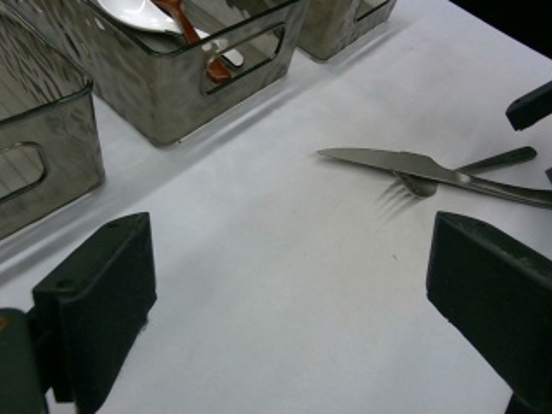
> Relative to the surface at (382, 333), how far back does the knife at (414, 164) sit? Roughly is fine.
Just about 75 mm.
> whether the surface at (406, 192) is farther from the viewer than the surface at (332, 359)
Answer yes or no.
Yes.
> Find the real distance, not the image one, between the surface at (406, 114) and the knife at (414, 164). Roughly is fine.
~72 mm
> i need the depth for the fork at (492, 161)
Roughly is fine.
It's 332 mm away.
